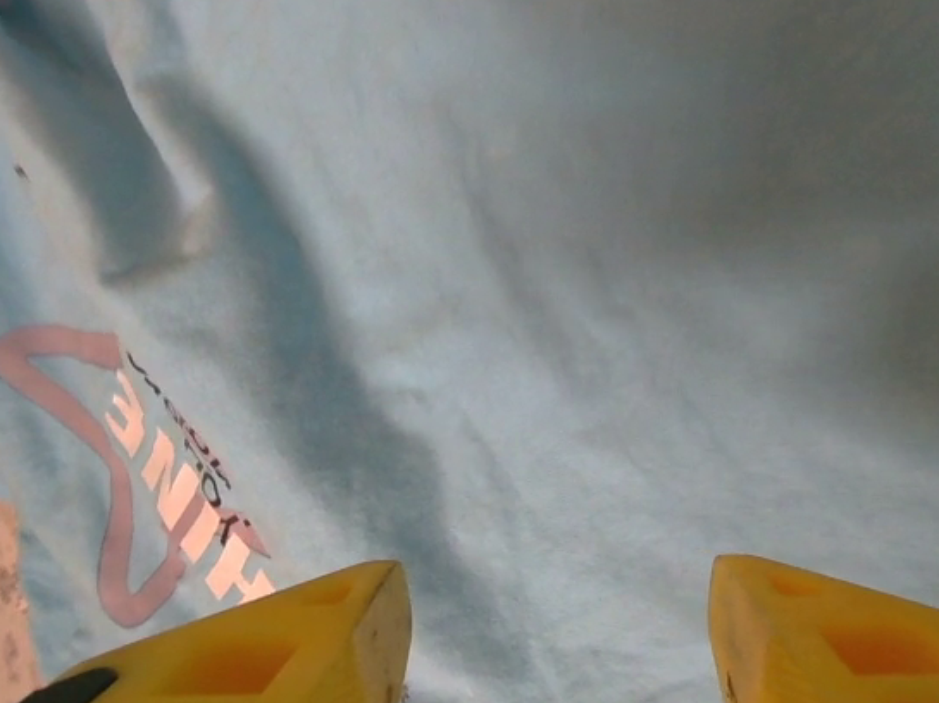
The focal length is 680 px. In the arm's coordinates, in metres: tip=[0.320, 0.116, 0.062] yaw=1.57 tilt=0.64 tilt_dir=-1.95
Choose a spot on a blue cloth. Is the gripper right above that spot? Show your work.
Blue cloth: at (564, 264)
Going straight down, the gripper lands at: (700, 464)
Gap right in the image ~ -0.031 m
Gap up in the image ~ 0.039 m
Image right, in the arm's axes = (cos(yaw), sin(yaw)) = (cos(1.57), sin(1.57)) = (0.001, 1.000)
Image up, in the arm's axes = (-sin(yaw), cos(yaw)) = (-1.000, 0.001)
Move = gap right * image right + gap up * image up = -0.031 * (0.001, 1.000) + 0.039 * (-1.000, 0.001) = (-0.039, -0.031) m
Target = tip + move = (0.320, 0.116) + (-0.039, -0.031) = (0.281, 0.085) m
Length of the move = sqrt((-0.039)**2 + (-0.031)**2) = 0.050 m
Lined up (within 0.02 m)? 0.050 >= 0.02, so no
